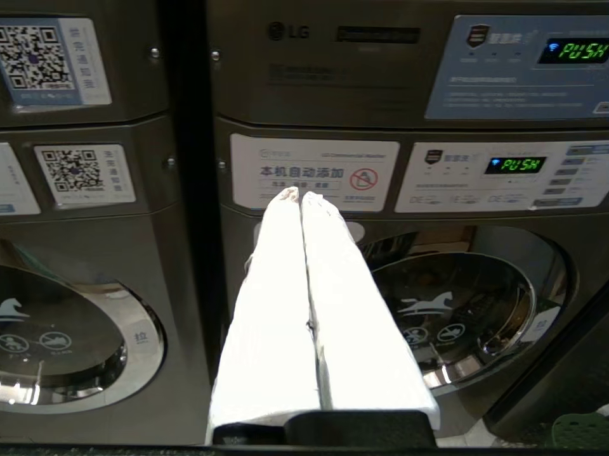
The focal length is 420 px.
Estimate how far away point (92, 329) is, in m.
0.75
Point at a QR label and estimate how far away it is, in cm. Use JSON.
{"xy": [28, 45], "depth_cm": 39.6}
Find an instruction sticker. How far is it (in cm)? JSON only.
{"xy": [341, 168], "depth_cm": 50.6}
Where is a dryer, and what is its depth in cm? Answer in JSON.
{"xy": [493, 189], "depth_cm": 53.2}
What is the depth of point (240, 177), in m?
0.53
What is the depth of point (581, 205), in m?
0.56
